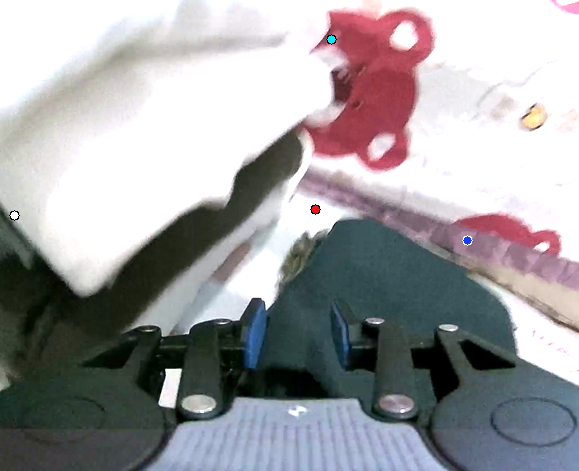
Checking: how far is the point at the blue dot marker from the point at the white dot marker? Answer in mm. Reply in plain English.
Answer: 533 mm
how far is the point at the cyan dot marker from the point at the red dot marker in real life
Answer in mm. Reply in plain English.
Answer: Looks like 241 mm.
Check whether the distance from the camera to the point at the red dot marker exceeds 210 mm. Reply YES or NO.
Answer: YES
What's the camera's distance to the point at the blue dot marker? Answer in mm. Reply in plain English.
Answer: 472 mm.
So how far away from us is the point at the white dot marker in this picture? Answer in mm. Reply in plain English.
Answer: Roughly 93 mm from the viewpoint.
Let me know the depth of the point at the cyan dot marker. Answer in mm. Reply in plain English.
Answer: Maybe 408 mm.
